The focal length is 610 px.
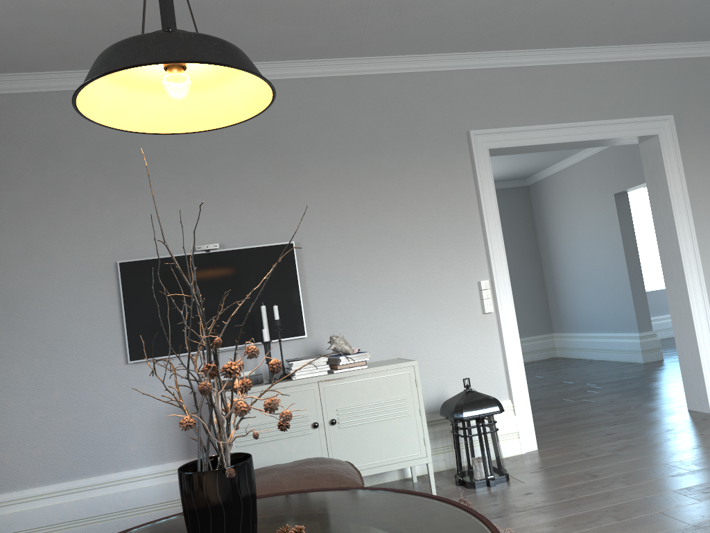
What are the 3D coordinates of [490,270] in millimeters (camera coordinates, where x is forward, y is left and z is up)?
(4180, -922, -53)

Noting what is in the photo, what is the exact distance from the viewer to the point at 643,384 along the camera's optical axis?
5935mm

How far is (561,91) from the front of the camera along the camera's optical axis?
14.7 ft

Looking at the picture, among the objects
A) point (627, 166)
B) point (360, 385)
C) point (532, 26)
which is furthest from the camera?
point (627, 166)

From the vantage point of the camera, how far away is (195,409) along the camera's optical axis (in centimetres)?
369

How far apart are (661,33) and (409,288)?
2.60 meters

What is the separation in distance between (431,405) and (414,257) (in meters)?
0.98

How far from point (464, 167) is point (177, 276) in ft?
6.70

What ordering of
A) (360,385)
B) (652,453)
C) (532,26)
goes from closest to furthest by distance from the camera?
(360,385) → (652,453) → (532,26)

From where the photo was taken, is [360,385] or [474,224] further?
[474,224]

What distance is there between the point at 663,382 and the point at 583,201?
9.87 ft

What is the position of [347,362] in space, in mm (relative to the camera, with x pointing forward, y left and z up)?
(3446, 41, -561)

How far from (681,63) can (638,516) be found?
3547mm

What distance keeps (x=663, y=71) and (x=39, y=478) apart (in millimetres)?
5062

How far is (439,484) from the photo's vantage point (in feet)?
12.0

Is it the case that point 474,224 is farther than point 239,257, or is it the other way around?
point 474,224

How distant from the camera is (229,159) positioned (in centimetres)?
390

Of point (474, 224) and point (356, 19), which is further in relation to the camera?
point (474, 224)

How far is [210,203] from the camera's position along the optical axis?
12.6 feet

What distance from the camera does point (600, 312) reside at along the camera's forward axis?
8141 millimetres

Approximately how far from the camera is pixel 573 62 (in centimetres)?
450

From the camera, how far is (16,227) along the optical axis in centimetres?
359

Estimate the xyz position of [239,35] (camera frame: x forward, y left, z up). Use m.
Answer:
(3.54, 0.66, 1.30)
